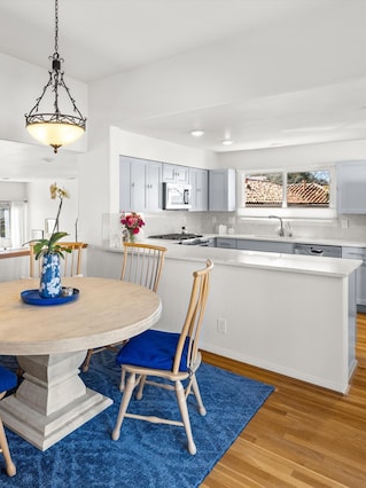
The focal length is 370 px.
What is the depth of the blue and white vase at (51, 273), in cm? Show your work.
Edges: (50, 253), (50, 298)
Real span ~ 27.1 cm
Span in pixels = 298 - 253 = 45 px
Depth = focal length * real span / span in pixels = 370 * 27.1 / 45 = 222.8 cm
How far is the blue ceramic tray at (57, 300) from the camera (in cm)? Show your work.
Edges: (20, 298), (79, 296)
Real span ~ 35.1 cm
Span in pixels = sqrt((79 - 20)**2 + (298 - 296)**2) = 59 px
Depth = focal length * real span / span in pixels = 370 * 35.1 / 59 = 220.1 cm
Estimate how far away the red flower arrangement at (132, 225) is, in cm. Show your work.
Edges: (132, 211), (132, 241)
Real span ~ 32.2 cm
Span in pixels = 241 - 211 = 30 px
Depth = focal length * real span / span in pixels = 370 * 32.2 / 30 = 397.1 cm
